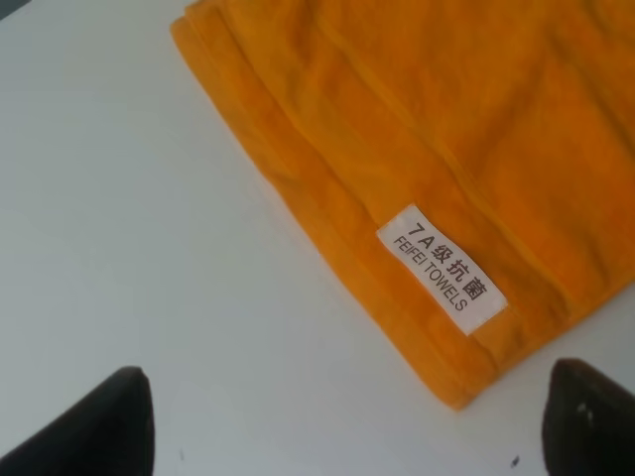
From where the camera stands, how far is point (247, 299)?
14.16 inches

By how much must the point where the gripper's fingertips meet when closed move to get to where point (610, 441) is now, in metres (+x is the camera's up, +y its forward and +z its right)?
(-0.002, -0.027, 0.042)

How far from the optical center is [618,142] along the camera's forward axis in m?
0.369

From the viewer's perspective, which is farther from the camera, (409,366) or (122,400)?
(409,366)

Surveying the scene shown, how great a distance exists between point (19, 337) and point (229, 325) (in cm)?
12.3

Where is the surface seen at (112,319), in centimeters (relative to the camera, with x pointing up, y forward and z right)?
(-4.6, 35.8, -12.4)

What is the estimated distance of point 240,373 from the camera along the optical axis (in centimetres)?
34.4

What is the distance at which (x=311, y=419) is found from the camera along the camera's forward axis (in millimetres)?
333

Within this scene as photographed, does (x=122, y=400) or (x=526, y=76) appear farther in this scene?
(x=526, y=76)

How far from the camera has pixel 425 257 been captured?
1.134 ft

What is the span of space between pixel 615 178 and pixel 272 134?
21.1 centimetres

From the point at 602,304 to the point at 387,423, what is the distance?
0.459 feet

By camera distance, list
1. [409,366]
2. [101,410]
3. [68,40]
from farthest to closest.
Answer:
[68,40]
[409,366]
[101,410]

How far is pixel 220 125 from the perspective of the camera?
404mm

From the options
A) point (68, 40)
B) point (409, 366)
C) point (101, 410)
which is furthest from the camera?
point (68, 40)

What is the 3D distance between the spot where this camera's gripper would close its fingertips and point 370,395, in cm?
22.2

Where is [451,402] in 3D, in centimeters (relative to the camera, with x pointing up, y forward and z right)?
(-8.7, 32.9, 7.0)

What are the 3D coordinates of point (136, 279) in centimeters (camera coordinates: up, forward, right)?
(-2.3, 36.7, -11.3)

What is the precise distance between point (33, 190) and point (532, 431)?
13.16 inches

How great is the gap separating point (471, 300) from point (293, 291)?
10.4cm

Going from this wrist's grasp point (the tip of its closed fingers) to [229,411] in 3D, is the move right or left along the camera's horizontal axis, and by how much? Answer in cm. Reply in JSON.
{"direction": "left", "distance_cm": 5.5}

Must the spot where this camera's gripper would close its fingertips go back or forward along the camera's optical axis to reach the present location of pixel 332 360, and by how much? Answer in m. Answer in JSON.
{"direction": "forward", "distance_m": 0.221}

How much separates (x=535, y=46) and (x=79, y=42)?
314mm

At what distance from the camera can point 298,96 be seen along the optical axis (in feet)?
1.287

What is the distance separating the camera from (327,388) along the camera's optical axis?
1.112 feet

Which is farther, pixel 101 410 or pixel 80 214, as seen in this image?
pixel 80 214

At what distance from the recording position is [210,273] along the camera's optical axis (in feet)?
1.203
